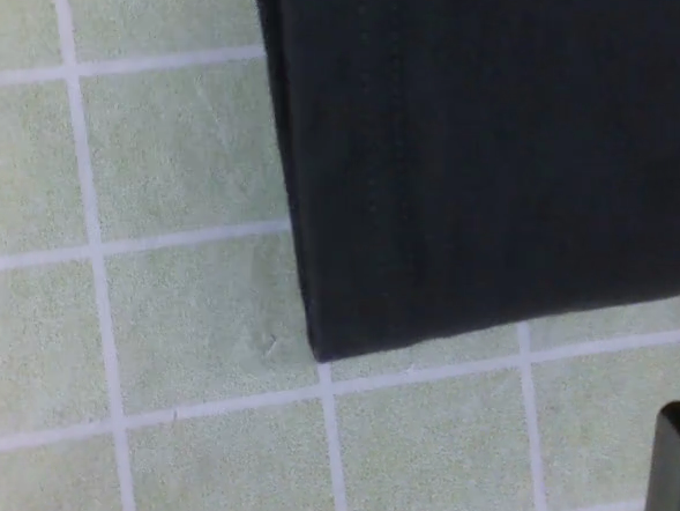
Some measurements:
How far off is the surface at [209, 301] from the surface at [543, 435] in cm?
8.6 centimetres

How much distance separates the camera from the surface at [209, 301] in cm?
23.6 centimetres

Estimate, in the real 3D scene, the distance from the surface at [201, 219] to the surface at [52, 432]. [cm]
5.8 centimetres

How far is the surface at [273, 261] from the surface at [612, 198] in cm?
8.0 centimetres

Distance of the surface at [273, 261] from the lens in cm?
23.7 centimetres

